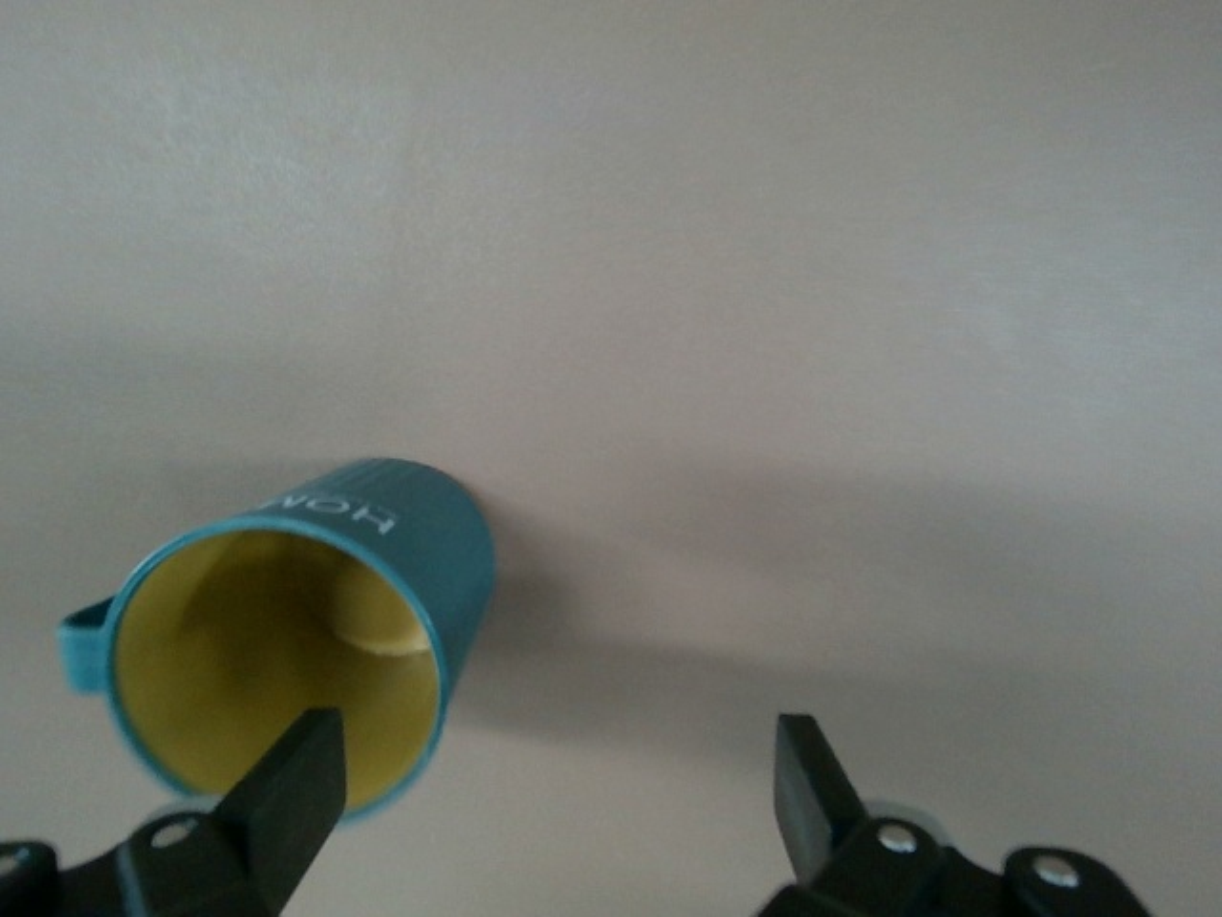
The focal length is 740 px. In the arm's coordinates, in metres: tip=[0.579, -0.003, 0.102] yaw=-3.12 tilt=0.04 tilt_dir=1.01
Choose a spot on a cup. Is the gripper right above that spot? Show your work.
Cup: pixel (340, 593)
Spot straight below the gripper: (590, 581)
Error right in the picture ≈ -0.091 m
Error up in the picture ≈ -0.003 m
Picture right, in the arm's axes = (cos(yaw), sin(yaw)) = (cos(-3.12), sin(-3.12)) = (-1.000, -0.022)
Picture up, in the arm's axes = (-sin(yaw), cos(yaw)) = (0.022, -1.000)
Move = error right · picture right + error up · picture up = -0.091 · (-1.000, -0.022) + (-0.003) · (0.022, -1.000) = (0.091, 0.005) m
Target = tip + move = (0.579, -0.003) + (0.091, 0.005) = (0.670, 0.002) m
Distance to move = √(0.091² + 0.005²) = 0.091 m
Lined up (within 0.02 m)? 0.091 ≥ 0.02, so no
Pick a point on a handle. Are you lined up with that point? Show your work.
Handle: pixel (83, 650)
Spot straight below the gripper: (590, 581)
Error right in the picture ≈ -0.133 m
Error up in the picture ≈ 0.006 m, ignoring height (the point only appears below the landing spot because of the viewpoint)
Picture right, in the arm's axes = (cos(yaw), sin(yaw)) = (cos(-3.12), sin(-3.12)) = (-1.000, -0.022)
Picture up, in the arm's axes = (-sin(yaw), cos(yaw)) = (0.022, -1.000)
Move = error right · picture right + error up · picture up = -0.133 · (-1.000, -0.022) + 0.006 · (0.022, -1.000) = (0.133, -0.003) m
Target = tip + move = (0.579, -0.003) + (0.133, -0.003) = (0.712, -0.006) m
Distance to move = √(0.133² + (-0.003)²) = 0.133 m
Lined up (within 0.02 m)? 0.133 ≥ 0.02, so no
